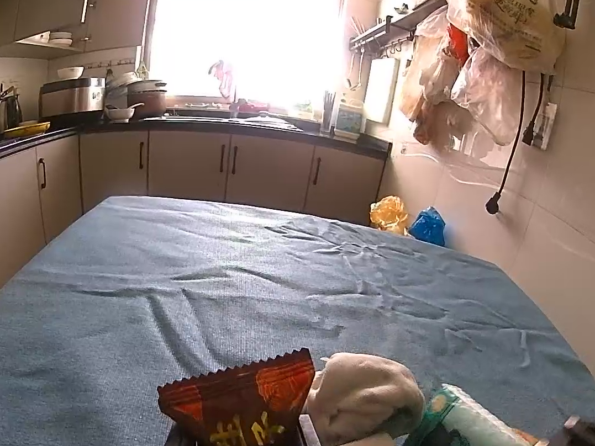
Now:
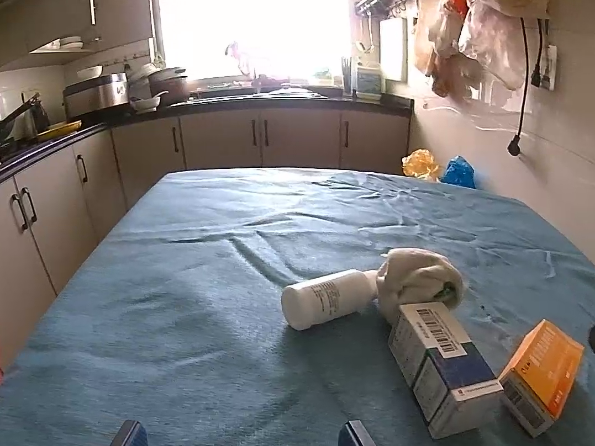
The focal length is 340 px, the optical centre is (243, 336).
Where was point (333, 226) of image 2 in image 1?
[277, 290]
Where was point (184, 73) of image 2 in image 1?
[163, 87]
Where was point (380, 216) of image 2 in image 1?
[336, 280]
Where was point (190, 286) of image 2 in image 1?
[83, 363]
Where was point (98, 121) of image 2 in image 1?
[68, 125]
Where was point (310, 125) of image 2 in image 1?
[280, 157]
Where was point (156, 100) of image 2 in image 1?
[130, 111]
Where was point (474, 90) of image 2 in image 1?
[457, 140]
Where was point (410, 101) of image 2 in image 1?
[388, 144]
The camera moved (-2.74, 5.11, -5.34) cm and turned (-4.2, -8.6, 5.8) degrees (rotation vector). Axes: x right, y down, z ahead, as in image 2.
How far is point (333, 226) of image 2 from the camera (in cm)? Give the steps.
Same point in image 1: (277, 290)
Lens distortion: too large to triangulate
Depth by eye ≈ 34.6 cm
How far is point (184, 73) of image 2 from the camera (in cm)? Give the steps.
Same point in image 1: (163, 87)
Lens distortion: too large to triangulate
Depth by eye ≈ 143.1 cm
